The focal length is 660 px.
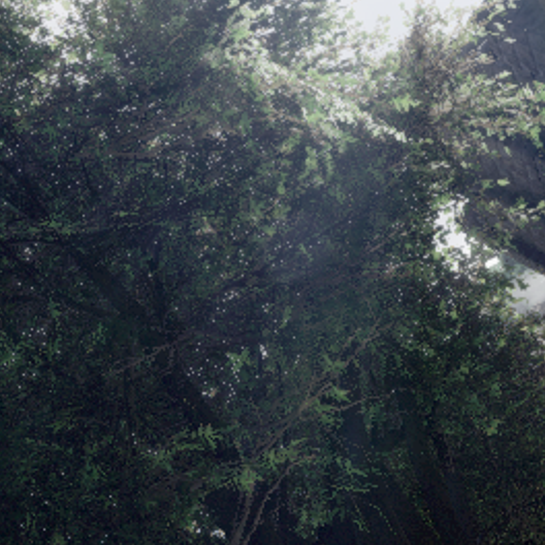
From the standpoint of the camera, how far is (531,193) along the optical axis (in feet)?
61.3

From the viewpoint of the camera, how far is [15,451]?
9.48 feet

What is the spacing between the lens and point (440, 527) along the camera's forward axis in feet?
21.5

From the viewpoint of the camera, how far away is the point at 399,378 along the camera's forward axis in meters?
6.84

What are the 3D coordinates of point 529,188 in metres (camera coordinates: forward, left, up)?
(18.48, -7.12, 2.49)

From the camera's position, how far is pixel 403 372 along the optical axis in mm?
6689

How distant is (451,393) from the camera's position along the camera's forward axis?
7706mm

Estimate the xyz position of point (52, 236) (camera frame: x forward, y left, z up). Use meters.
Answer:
(3.40, 1.14, 0.21)

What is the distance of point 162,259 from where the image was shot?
456 centimetres

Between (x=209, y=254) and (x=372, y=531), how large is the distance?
2.25m

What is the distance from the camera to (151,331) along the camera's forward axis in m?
3.72

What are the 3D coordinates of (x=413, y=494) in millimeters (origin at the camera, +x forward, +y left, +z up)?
(8714, -1710, -2600)

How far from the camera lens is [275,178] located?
172 inches

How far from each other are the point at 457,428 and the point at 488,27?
24.6 ft
